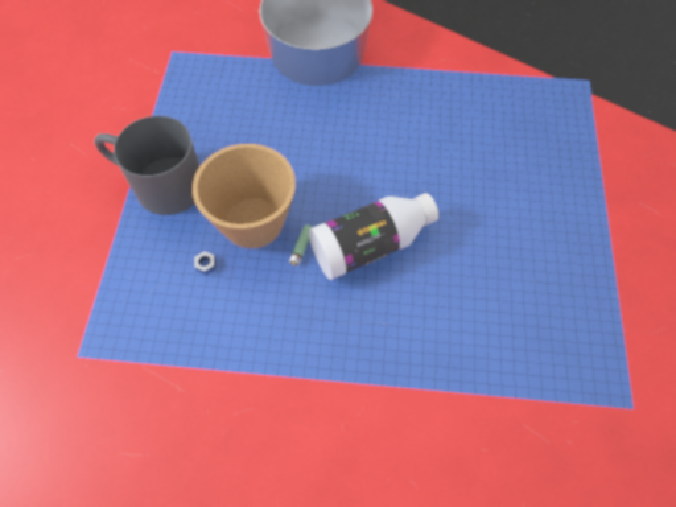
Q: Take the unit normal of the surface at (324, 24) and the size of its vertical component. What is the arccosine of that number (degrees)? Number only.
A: 0
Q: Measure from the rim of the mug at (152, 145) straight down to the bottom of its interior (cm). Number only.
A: 6.7
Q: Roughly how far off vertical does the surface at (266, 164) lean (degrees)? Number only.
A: 13
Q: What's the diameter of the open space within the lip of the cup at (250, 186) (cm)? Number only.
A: 8.9
